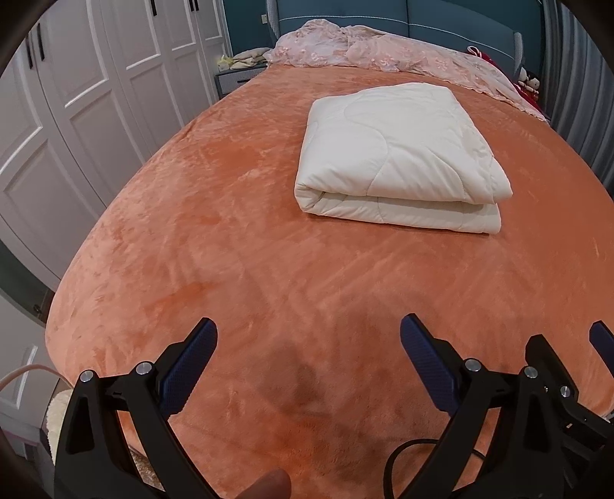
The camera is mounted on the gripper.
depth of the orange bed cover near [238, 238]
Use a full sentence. Seen from the camera, the orange bed cover near [238, 238] lies at a depth of 10.7 inches.
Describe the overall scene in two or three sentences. A bedroom is seen through a wide-angle camera, with a large bed covered in an orange spread and a folded white quilt lying on it. A blue headboard and some pink patterned fabric are at the far end, and white paneled cabinet doors line the left side. Black gripper parts with dark pads reach in from the bottom of the view.
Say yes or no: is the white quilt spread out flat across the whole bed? No, it is folded.
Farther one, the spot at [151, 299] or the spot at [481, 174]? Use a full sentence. Ranking the spot at [151, 299] and the spot at [481, 174] by depth, the farther comes out as the spot at [151, 299].
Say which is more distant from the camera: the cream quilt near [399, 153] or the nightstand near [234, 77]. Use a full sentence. From the camera's viewpoint, the farther of the cream quilt near [399, 153] and the nightstand near [234, 77] is the nightstand.
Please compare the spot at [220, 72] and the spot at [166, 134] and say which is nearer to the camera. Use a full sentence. Looking at the spot at [220, 72] and the spot at [166, 134], what sits nearer the lens is the spot at [166, 134].
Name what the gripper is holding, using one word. Nothing
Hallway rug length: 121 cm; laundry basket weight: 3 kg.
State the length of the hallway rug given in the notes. 121 cm
